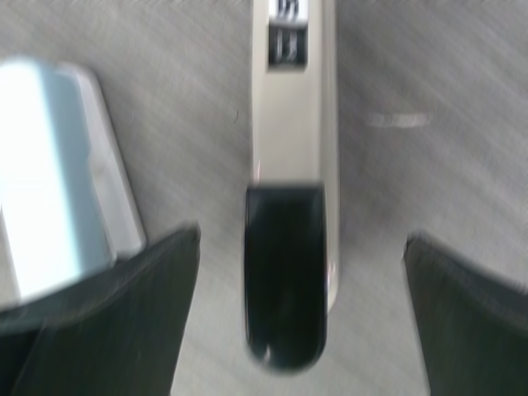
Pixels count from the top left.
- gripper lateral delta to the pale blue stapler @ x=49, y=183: 8.9 cm left
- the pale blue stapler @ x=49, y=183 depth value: 15.0 cm
